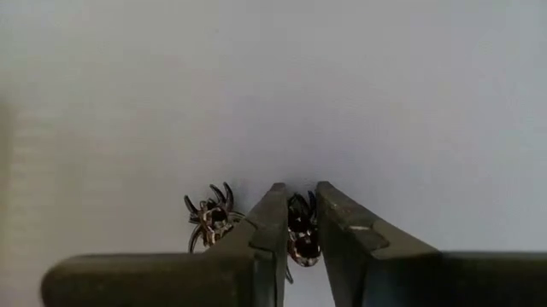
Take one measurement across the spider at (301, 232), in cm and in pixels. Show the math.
Physical size ≈ 2.7 cm
Opposite edges: (298, 194), (305, 266)
Apparent size = sqrt((305 - 298)^2 + (266 - 194)^2) = 72 px
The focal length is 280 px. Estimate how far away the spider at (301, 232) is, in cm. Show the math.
Distance = focal length * physical size / apparent size = 280 * 2.7 / 72 = 10.5 cm
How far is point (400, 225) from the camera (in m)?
0.103
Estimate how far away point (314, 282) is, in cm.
10.5
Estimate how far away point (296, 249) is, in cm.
10.0
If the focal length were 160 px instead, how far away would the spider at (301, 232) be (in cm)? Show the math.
Distance = focal length * physical size / apparent size = 160 * 2.7 / 72 = 6.0 cm
